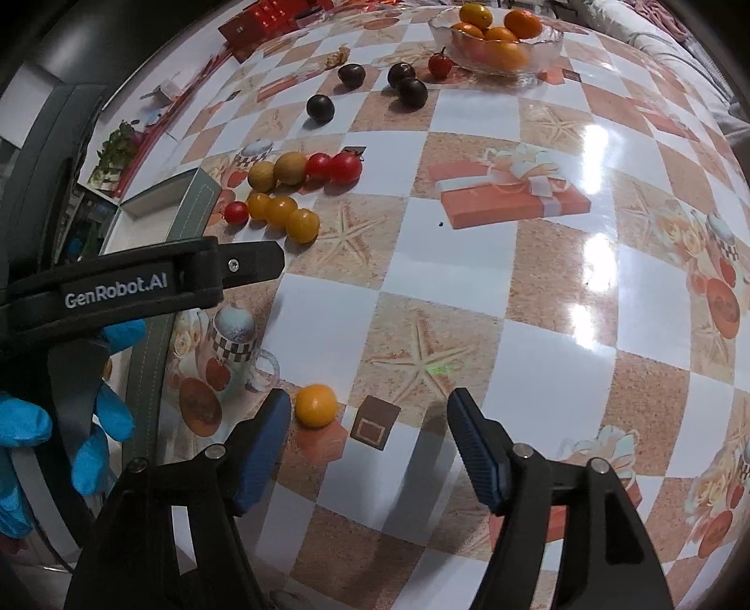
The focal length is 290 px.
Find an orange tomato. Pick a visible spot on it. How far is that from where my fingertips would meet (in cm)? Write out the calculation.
Where the fingertips would meet: pixel (370, 400), depth ≈ 12.9 cm
Orange tomato: pixel (303, 223), depth ≈ 16.3 cm
Ahead = object depth − fingertip depth = 16.3 − 12.9 = 3.4 cm
Right of the fingertips ≈ -4.0 cm
Down from the fingertips ≈ -9.5 cm
Total distance = √(ahead² + right² + down²) = √(3.4² + (-4.0)² + (-9.5)²) = 10.9 cm
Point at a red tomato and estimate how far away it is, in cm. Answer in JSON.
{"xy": [345, 166], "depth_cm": 16.7}
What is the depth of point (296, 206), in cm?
17.8
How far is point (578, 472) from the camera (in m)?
0.063
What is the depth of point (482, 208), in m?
0.148
